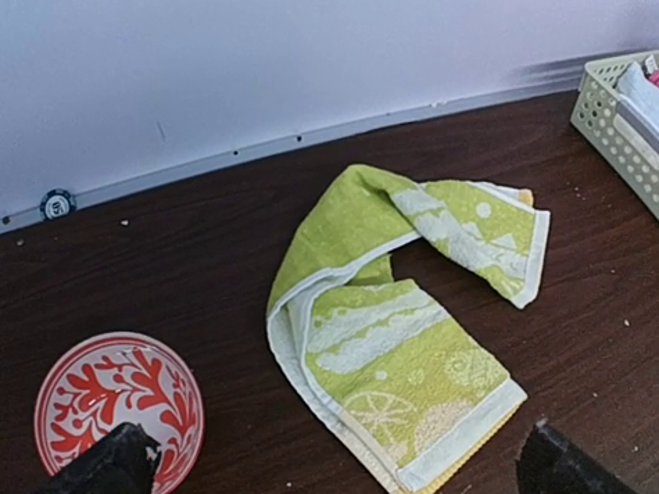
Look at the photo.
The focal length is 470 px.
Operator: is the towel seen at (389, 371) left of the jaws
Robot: No
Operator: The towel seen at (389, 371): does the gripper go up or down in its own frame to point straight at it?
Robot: down
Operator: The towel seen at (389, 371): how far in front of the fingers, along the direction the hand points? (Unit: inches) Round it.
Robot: 7
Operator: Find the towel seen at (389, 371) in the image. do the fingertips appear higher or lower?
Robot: Lower
